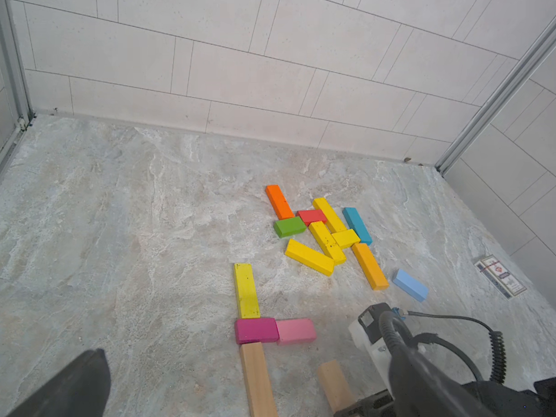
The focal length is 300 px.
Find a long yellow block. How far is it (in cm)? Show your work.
Position in the image: (245, 291)
Edges: (241, 263), (250, 318)
Size in pixels = √((250 − 241)² + (318 − 263)²) = 56 px
Actual size ≈ 8.0 cm
Distance from the camera = focal length × actual size ÷ size in pixels = 300 × 8.0 ÷ 56 = 42.9 cm
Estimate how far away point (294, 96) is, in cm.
73.7
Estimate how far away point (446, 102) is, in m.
0.820
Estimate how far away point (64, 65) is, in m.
0.609
